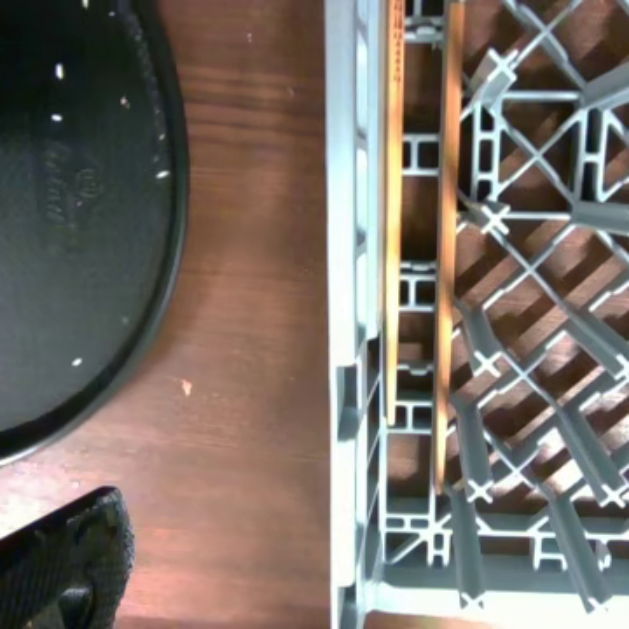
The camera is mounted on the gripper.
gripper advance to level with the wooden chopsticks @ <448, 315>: 0.19 m.
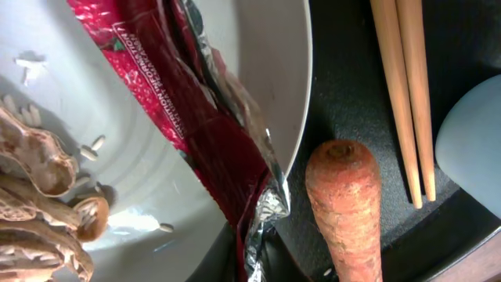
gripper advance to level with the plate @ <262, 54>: 0.02 m.
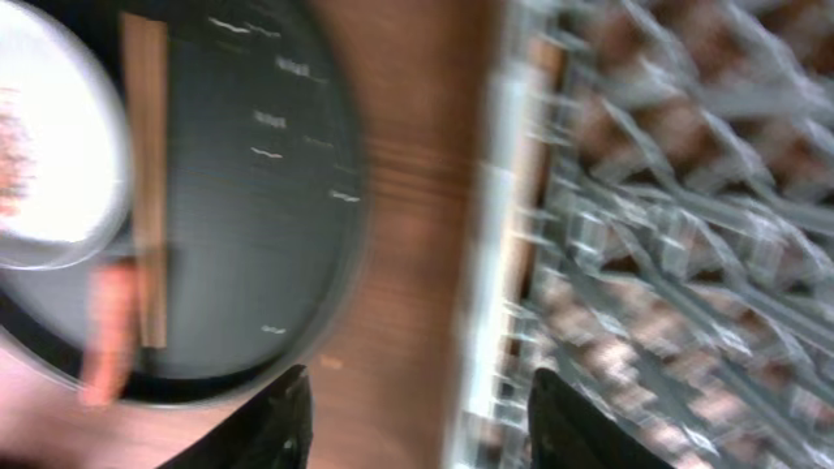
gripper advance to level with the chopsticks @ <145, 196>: 0.22 m.
